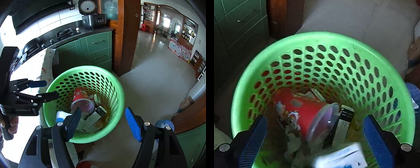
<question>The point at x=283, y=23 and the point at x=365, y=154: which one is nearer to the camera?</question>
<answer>The point at x=365, y=154.</answer>
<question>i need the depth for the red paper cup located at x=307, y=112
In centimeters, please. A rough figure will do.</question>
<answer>25 cm.</answer>
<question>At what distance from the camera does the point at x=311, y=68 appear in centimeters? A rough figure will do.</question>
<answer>31 cm.</answer>
